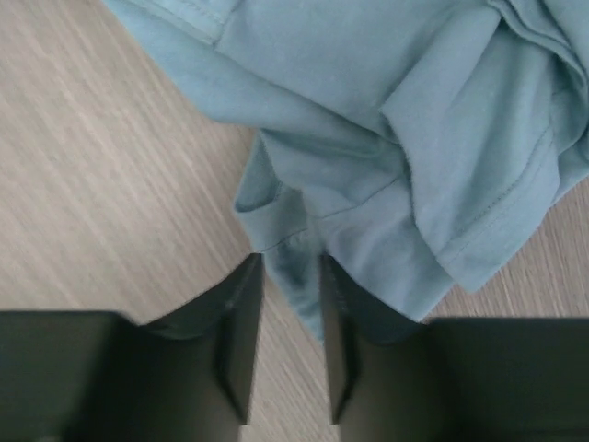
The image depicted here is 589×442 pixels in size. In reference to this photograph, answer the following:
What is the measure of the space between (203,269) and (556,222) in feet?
0.61

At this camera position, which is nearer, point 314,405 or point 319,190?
point 319,190

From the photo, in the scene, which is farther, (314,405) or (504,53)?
(314,405)

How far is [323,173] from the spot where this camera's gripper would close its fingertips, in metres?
0.04

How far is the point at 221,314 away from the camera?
0.273 feet

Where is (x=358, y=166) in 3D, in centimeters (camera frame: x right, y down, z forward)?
(2.7, -2.3, 15.3)

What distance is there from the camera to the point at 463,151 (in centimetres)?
15.0

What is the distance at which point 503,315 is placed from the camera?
205 millimetres

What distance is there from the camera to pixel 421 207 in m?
0.15

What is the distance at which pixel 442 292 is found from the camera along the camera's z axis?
17.0 cm

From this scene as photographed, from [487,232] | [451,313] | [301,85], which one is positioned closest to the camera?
[301,85]

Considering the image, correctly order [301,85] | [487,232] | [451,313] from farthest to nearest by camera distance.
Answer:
[451,313], [487,232], [301,85]

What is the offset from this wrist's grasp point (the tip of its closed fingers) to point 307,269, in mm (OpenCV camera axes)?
(8, 5, 21)

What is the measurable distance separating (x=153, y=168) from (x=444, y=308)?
0.550ft

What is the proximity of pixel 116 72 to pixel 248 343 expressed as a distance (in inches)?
4.81

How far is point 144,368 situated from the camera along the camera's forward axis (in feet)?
0.14

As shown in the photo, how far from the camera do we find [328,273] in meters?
0.12

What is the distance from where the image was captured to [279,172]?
0.493ft

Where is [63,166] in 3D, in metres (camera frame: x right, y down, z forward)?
(-0.102, -0.024, 0.156)

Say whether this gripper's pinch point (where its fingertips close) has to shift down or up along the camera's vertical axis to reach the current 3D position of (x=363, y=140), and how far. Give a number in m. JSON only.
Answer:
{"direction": "up", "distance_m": 0.051}

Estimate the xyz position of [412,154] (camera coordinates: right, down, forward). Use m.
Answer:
(0.046, -0.026, 0.140)

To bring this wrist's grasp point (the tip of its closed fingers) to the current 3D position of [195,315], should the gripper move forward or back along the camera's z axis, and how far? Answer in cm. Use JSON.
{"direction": "back", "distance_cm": 6.7}

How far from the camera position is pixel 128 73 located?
14.9cm

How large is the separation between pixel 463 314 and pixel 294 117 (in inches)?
5.79

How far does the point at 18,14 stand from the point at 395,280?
0.19 meters

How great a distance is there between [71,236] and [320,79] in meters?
0.13

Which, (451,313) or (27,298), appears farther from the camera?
(451,313)
